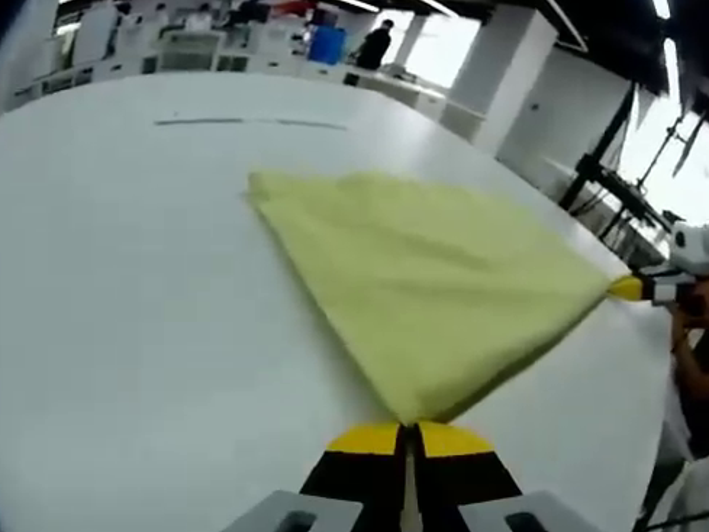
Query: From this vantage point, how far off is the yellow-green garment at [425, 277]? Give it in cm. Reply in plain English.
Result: 19.8 cm.
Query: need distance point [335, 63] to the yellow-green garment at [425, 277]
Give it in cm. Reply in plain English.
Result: I'd say 262.7 cm.
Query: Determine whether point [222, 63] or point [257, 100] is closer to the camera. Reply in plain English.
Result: Closer: point [257, 100]
